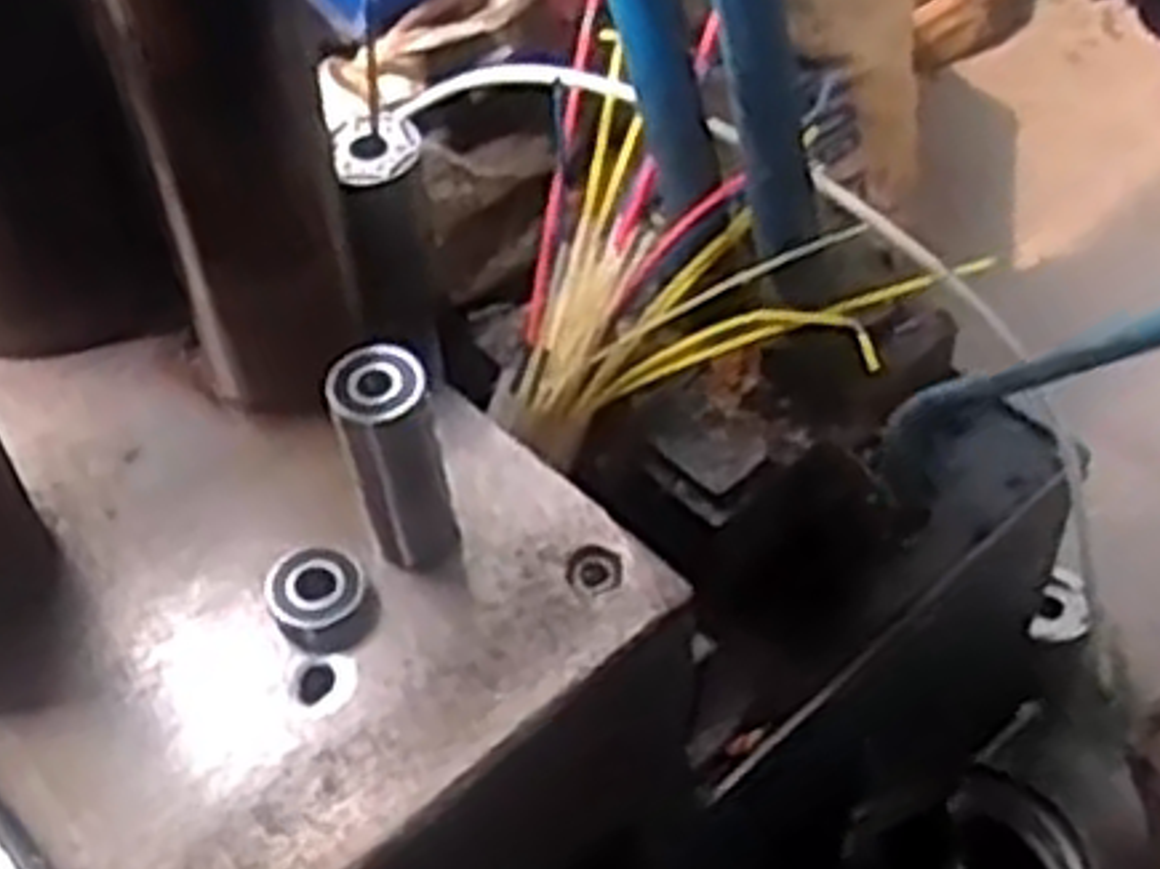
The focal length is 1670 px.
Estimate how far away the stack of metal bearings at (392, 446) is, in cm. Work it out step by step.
Edge pixels: (370, 343), (418, 576)
Real size ~ 8.1 cm
Size in the image = sqrt((418 - 370)**2 + (576 - 343)**2) = 238 px
Distance from the camera = focal length * real size / size in the image = 1670 * 8.1 / 238 = 56.8 cm
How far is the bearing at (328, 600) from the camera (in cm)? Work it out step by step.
Edge pixels: (264, 600), (378, 600)
Real size ~ 4.0 cm
Size in the image = 378 - 264 = 114 px
Distance from the camera = focal length * real size / size in the image = 1670 * 4.0 / 114 = 58.6 cm
